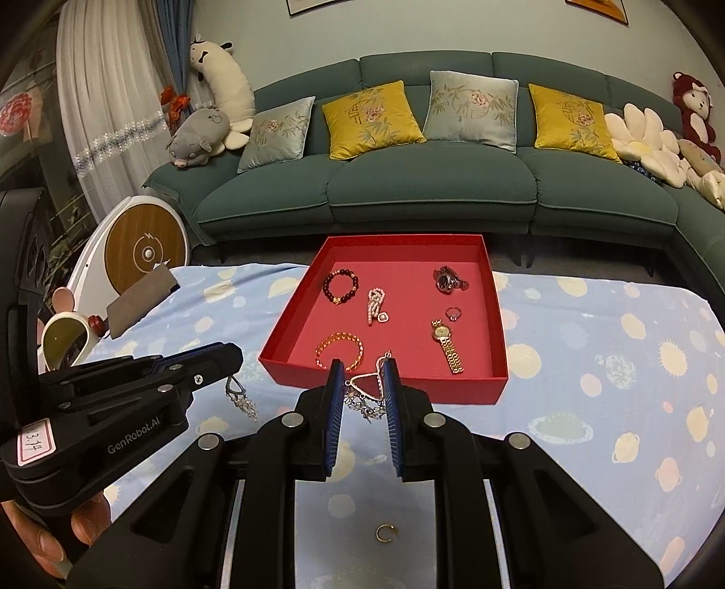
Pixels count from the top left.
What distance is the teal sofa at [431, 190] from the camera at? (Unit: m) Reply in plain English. The camera is separated from the teal sofa at [431, 190] by 0.805 meters.
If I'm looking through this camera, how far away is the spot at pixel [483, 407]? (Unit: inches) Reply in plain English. The spot at pixel [483, 407] lies at roughly 9.2 inches from the camera.
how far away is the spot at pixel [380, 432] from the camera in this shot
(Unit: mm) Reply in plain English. In this image, the depth of the spot at pixel [380, 432] is roughly 237 millimeters.
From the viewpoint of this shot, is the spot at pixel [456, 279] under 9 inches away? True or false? False.
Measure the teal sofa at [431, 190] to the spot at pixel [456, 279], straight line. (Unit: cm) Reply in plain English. Measured point to point, the teal sofa at [431, 190] and the spot at pixel [456, 279] are 53.4 centimeters apart.
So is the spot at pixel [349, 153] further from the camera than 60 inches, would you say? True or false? False.
